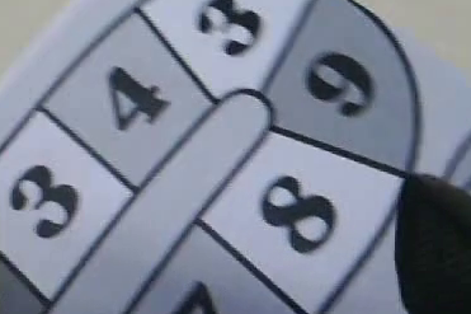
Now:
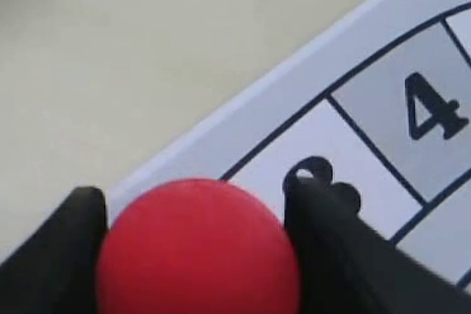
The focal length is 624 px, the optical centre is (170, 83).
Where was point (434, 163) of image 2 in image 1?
[141, 148]
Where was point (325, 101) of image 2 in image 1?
[39, 112]
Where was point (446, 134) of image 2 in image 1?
[149, 118]
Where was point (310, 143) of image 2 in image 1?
[30, 154]
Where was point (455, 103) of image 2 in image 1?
[155, 88]
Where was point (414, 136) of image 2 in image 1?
[120, 127]
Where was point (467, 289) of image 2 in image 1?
[167, 258]
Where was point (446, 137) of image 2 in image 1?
[150, 122]
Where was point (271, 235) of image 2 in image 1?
moved
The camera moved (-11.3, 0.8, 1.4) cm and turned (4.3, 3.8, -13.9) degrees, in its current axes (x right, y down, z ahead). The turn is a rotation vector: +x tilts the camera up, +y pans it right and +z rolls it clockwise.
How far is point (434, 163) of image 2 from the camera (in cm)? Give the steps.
In image 1: (141, 148)
Lens distortion: small
With the camera's turn undone = (141, 148) rotated by (-4.3, -3.8, 13.9) degrees = (78, 182)
Shift in x = 78 - 434 = -356 px
Pixels from centre = 78 - 170 = -92 px
Depth = (focal length * move right - pixels from centre * move ahead) / shift = (624 * (-11.3) - (-92) * 1.4) / (-356) = (-7051.2 - (-128.8)) / (-356) = -6922.4 / (-356) = 19.4 cm
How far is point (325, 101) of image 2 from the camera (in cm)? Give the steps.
In image 1: (39, 112)
Lens distortion: small
With the camera's turn undone = (39, 112) rotated by (-4.3, -3.8, 13.9) degrees = (-14, 121)
Shift in x = -14 - 325 = -339 px
Pixels from centre = -14 - 170 = -184 px
Depth = (focal length * move right - pixels from centre * move ahead) / shift = (624 * (-11.3) - (-184) * 1.4) / (-339) = (-7051.2 - (-257.6)) / (-339) = -6793.6 / (-339) = 20.0 cm
